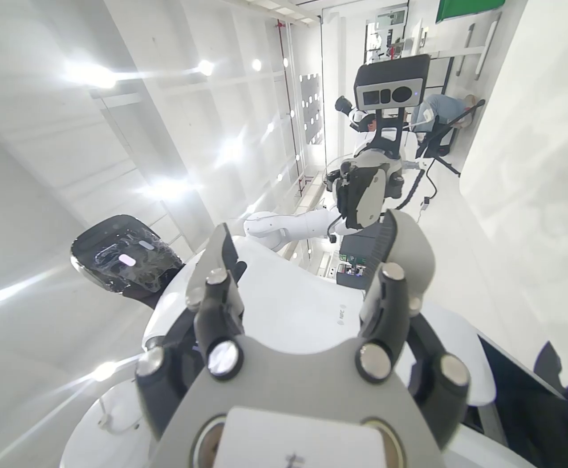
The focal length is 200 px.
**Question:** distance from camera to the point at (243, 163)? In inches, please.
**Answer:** 207.7 in

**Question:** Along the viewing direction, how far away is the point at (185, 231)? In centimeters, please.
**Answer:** 458.3 cm

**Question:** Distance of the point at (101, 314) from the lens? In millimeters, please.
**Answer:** 3416 mm

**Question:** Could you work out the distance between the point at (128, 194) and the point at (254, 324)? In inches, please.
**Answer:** 164.1 in

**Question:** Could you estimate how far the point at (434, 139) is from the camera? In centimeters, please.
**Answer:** 182.4 cm

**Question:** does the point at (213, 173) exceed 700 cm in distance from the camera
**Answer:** No

